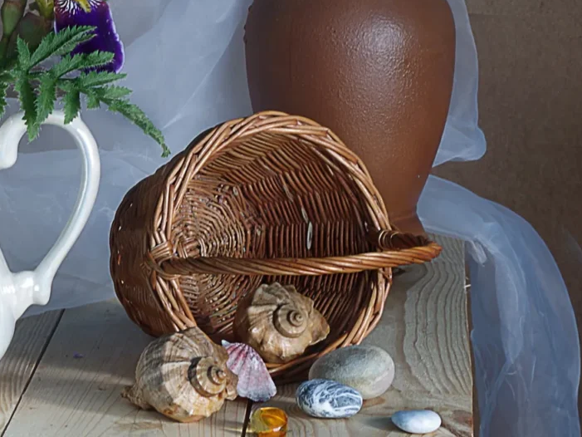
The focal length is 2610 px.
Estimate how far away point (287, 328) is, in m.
1.737
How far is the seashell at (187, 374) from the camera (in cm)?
167.6
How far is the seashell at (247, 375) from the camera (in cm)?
170.9
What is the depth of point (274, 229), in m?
1.800
